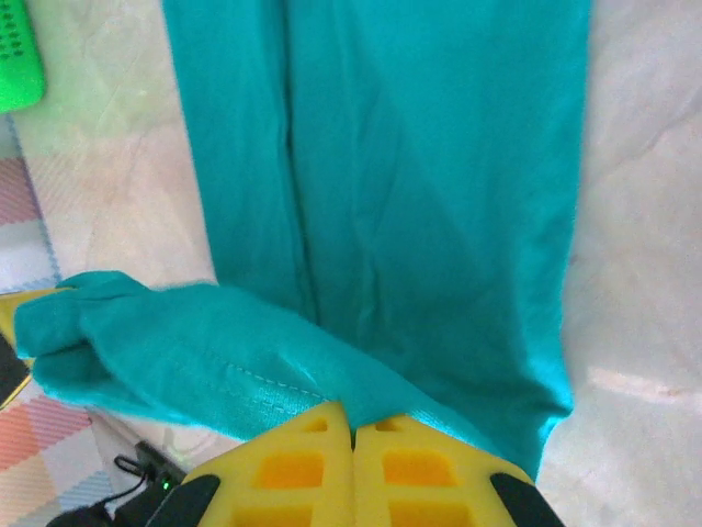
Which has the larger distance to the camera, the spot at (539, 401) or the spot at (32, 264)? the spot at (32, 264)
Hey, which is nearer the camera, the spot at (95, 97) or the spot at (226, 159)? the spot at (226, 159)
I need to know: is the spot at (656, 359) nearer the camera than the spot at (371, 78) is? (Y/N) Y
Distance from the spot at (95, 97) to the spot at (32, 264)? about 15.4 inches
